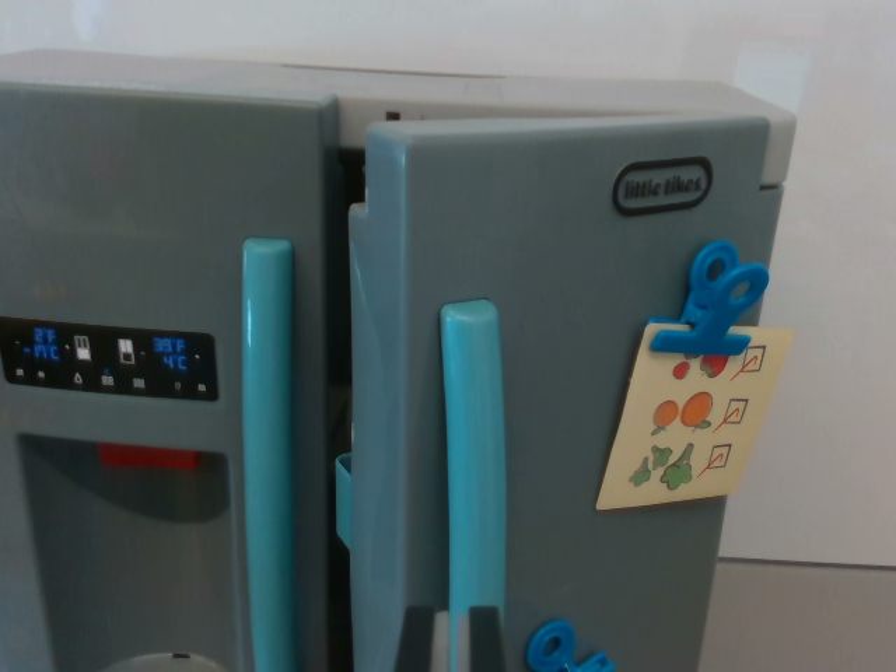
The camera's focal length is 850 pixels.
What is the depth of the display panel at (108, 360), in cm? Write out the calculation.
Physical span: about 2.7 cm
Opposite edges: (106, 392), (111, 326)
Span in pixels = sqrt((111 - 106)^2 + (392 - 326)^2) = 66 px
Depth = focal length * physical span / span in pixels = 850 * 2.7 / 66 = 34.8 cm
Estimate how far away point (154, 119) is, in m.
0.297
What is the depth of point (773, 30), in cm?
57.1
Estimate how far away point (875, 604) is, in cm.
68.7
